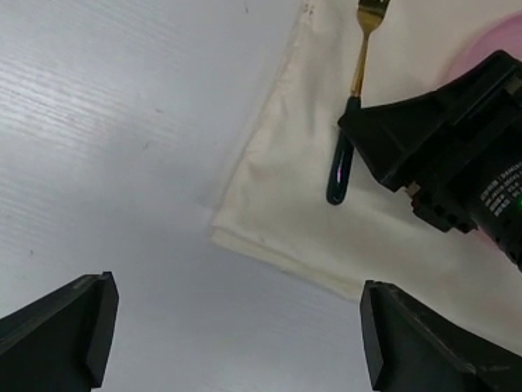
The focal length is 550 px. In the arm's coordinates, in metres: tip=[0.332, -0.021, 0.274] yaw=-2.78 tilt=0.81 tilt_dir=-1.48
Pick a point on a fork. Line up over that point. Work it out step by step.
Fork: at (366, 36)
Spot straight below the gripper: (155, 214)
Gap right in the image: about 0.158 m
Gap up in the image: about 0.133 m
Image right, in the arm's axes = (cos(yaw), sin(yaw)) = (cos(-2.78), sin(-2.78)) = (-0.935, -0.354)
Image up, in the arm's axes = (-sin(yaw), cos(yaw)) = (0.354, -0.935)
Move = gap right * image right + gap up * image up = 0.158 * (-0.935, -0.354) + 0.133 * (0.354, -0.935) = (-0.101, -0.180) m
Target = tip + move = (0.332, -0.021) + (-0.101, -0.180) = (0.231, -0.201) m
Length of the move = sqrt((-0.101)^2 + (-0.180)^2) = 0.206 m
Lined up already (within 0.02 m)? 0.206 >= 0.02, so no
